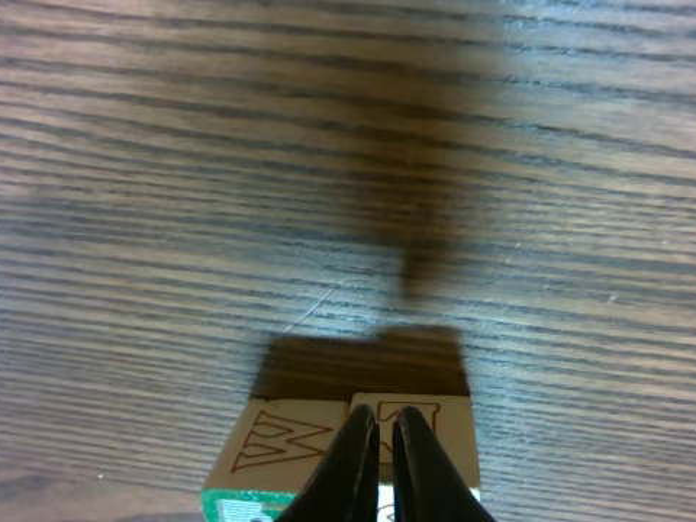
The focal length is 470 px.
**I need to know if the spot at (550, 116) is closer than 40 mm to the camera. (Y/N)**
N

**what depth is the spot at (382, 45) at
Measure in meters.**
0.092 m

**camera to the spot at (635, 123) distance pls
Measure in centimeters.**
8.9 cm

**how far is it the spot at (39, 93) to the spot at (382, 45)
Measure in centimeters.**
7.6 cm

